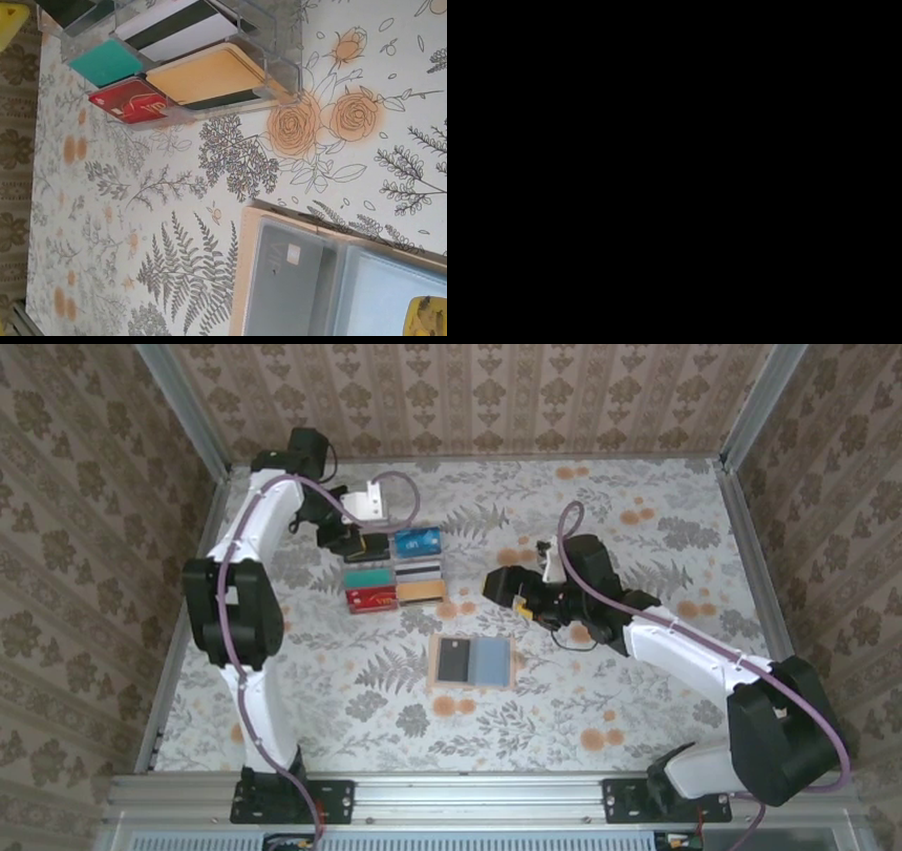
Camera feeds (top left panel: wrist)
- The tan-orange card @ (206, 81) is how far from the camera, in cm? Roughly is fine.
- About 26 cm
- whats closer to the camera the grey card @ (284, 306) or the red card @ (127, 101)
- The grey card
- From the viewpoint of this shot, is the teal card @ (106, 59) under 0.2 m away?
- No
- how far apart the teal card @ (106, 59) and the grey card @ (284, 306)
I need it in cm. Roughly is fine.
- About 22 cm
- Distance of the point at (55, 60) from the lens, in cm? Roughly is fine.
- About 57 cm
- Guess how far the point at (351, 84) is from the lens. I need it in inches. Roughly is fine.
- About 9 in
